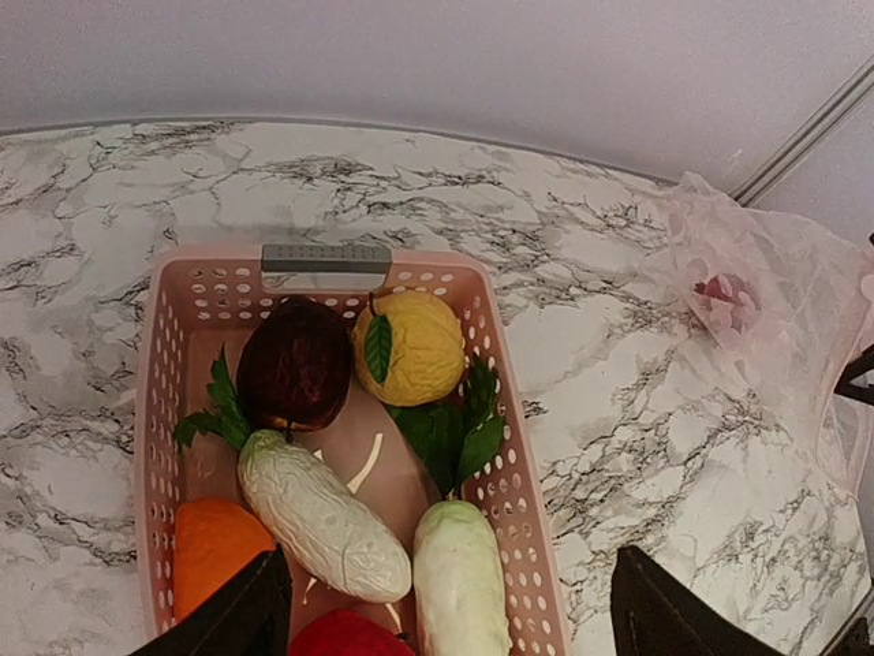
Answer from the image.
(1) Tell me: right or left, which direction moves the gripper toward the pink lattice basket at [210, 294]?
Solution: left
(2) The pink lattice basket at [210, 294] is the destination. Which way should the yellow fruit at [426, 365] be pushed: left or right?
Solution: left
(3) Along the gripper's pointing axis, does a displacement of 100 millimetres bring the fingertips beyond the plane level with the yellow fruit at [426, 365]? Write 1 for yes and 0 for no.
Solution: 0
